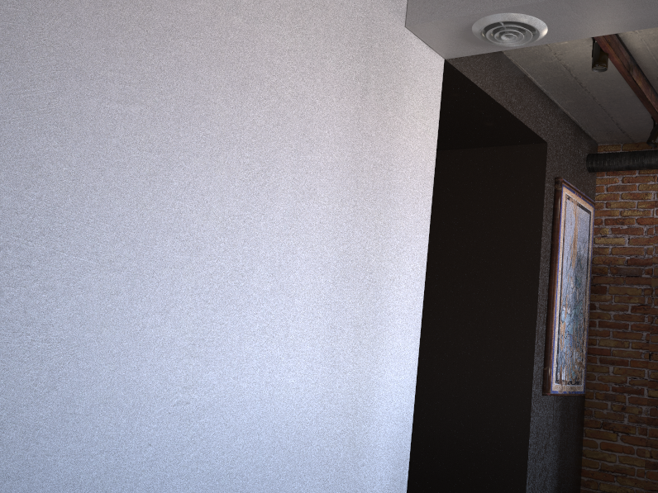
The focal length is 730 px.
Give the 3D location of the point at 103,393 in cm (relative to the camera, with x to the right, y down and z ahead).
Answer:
(-62, 40, 205)

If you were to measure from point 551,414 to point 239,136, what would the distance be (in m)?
3.39

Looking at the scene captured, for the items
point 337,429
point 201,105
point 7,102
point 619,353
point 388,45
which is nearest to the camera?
point 7,102

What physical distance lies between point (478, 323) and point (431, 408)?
0.67m

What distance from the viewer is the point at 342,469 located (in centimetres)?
296

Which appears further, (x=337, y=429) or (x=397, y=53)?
(x=397, y=53)

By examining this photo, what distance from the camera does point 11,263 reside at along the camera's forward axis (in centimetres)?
183

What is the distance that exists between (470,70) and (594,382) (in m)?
2.82

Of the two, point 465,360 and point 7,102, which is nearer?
point 7,102

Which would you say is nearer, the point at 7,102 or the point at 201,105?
the point at 7,102

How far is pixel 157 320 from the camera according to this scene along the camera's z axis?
2.19m

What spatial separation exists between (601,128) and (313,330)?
3514 millimetres

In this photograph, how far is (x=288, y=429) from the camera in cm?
269

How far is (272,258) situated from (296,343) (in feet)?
1.13

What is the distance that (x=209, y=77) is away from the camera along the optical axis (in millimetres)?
2349

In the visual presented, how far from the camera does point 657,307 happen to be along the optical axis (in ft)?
17.4

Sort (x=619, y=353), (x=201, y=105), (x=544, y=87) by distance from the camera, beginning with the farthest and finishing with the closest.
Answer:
(x=619, y=353), (x=544, y=87), (x=201, y=105)

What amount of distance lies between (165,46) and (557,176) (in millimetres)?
3473

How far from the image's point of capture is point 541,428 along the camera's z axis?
4.75m

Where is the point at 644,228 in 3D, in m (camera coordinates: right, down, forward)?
(2.38, -0.14, 5.45)

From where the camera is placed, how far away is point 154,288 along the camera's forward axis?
2185mm

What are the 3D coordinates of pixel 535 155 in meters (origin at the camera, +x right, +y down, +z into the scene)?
(1.39, -0.61, 4.87)

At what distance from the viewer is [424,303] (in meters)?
5.19
